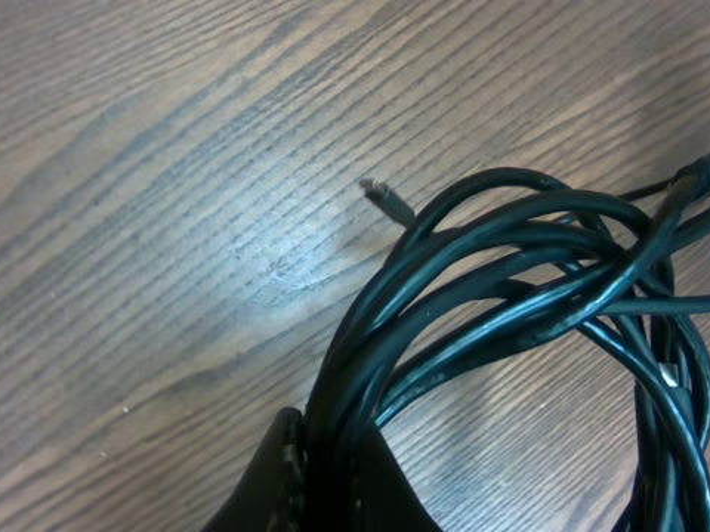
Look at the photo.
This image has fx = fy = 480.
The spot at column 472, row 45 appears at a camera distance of 0.268 m.
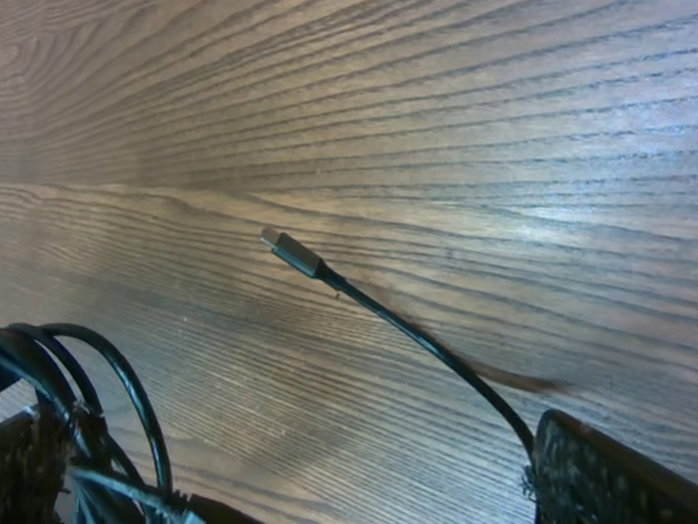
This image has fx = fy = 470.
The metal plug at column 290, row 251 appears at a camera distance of 0.251 m.
